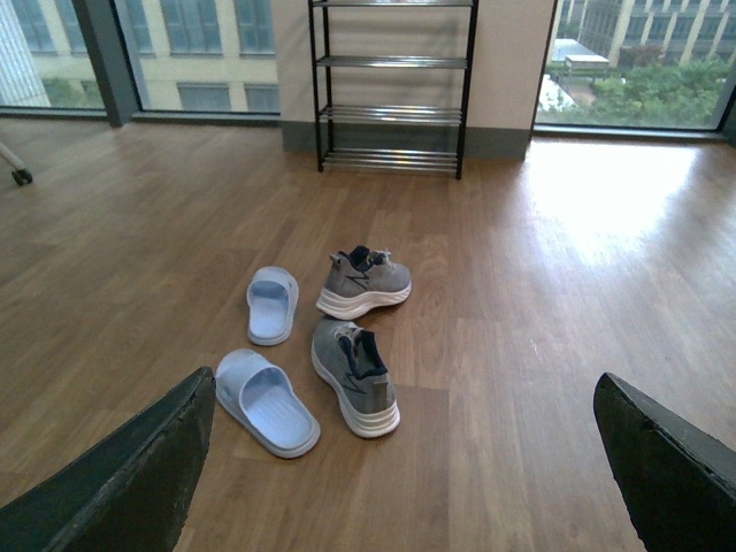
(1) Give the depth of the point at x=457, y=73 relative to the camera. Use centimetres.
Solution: 154.9cm
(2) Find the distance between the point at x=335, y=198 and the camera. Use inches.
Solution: 56.4in
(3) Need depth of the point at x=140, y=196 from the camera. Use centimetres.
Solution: 144.3cm
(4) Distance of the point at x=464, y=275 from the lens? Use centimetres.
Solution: 105.2cm
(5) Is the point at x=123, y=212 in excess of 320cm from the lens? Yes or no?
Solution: No
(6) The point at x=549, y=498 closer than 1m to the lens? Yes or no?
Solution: Yes
